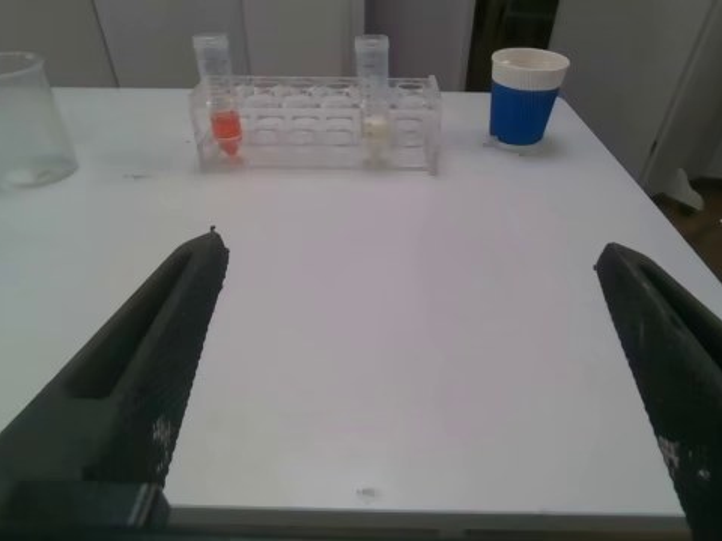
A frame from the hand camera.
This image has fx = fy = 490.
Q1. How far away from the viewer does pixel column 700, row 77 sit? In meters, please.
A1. I'd say 1.414 m.

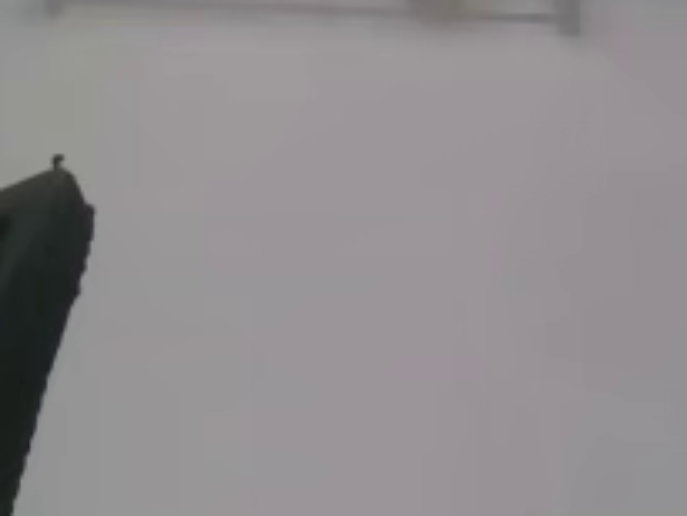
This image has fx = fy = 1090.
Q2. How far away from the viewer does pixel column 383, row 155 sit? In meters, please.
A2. I'd say 0.405 m.

